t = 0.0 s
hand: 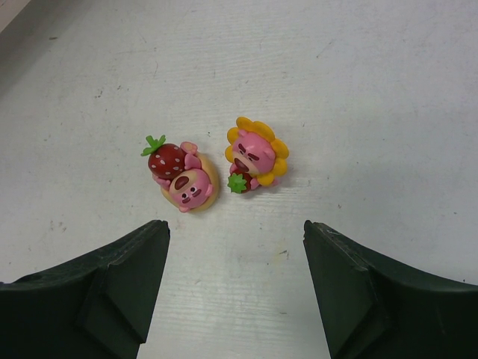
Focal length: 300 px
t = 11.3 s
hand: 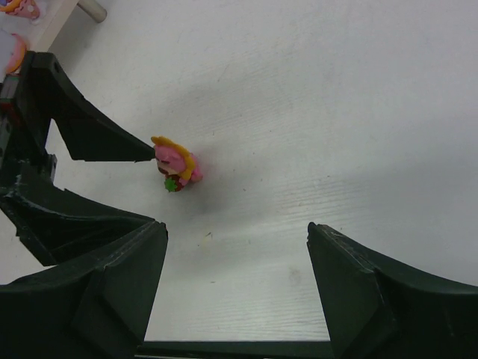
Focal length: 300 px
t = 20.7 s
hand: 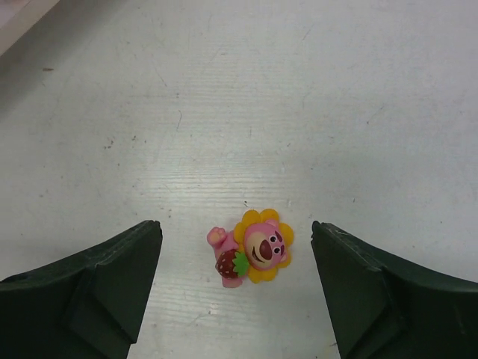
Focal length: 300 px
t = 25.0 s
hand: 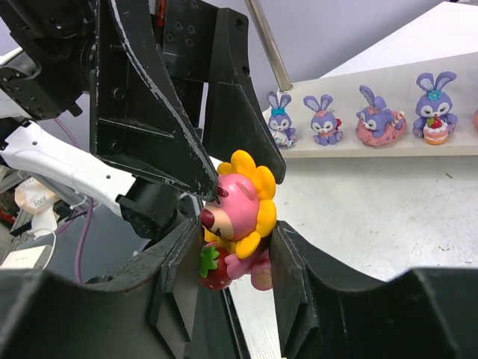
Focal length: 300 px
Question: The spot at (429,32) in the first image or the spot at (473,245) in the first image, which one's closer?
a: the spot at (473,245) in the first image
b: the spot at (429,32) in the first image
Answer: a: the spot at (473,245) in the first image

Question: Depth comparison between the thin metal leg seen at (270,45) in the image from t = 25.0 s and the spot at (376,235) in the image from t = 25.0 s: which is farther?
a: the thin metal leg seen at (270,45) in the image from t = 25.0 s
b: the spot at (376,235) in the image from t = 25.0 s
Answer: a: the thin metal leg seen at (270,45) in the image from t = 25.0 s

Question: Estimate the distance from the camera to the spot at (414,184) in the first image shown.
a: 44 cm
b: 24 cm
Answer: b: 24 cm

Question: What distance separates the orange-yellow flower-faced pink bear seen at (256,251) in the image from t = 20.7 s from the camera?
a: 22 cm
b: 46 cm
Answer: a: 22 cm

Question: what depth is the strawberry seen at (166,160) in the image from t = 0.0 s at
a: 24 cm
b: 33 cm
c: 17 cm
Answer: a: 24 cm

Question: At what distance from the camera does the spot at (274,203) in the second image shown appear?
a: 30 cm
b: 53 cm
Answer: a: 30 cm

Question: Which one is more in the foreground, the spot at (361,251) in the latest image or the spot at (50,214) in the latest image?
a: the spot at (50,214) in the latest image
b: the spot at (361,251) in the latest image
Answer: b: the spot at (361,251) in the latest image

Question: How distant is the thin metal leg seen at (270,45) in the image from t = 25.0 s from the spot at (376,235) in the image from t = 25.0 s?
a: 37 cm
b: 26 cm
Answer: a: 37 cm

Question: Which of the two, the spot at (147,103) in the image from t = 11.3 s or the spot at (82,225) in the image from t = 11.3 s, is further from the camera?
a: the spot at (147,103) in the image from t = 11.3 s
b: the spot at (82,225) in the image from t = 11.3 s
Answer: a: the spot at (147,103) in the image from t = 11.3 s

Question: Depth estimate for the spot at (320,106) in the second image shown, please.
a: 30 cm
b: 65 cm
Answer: a: 30 cm

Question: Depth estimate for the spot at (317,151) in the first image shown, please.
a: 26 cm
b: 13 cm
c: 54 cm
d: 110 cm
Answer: a: 26 cm

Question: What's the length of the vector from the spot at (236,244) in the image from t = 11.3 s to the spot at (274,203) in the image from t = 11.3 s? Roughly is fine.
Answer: 6 cm.

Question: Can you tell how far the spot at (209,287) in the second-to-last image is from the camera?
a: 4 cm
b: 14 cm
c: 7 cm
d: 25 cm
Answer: d: 25 cm

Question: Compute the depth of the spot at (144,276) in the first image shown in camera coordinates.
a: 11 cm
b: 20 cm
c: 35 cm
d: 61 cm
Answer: a: 11 cm

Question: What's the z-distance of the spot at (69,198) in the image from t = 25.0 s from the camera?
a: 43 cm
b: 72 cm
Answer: b: 72 cm

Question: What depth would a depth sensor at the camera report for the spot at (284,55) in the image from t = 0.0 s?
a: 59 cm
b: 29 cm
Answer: b: 29 cm

